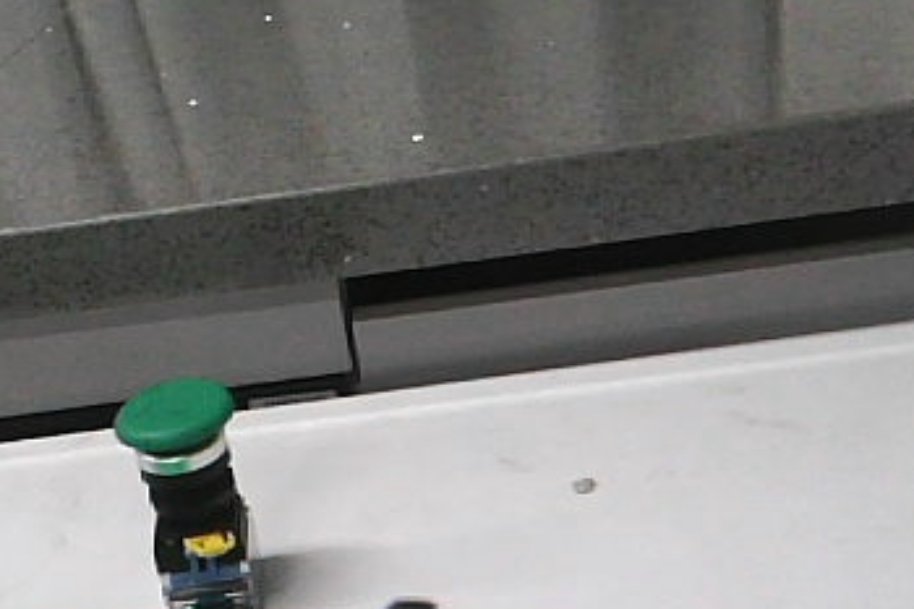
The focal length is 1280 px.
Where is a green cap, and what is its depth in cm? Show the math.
Pixel: (178, 414)
Edges: (116, 418), (228, 418)
Span in pixels = 228 - 116 = 112 px
Actual span ≈ 3.6 cm
Depth = focal length × actual span / span in pixels = 1280 × 3.6 / 112 = 41.1 cm
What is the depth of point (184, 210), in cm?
52.1
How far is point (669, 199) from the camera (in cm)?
51.3
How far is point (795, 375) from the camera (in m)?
0.523
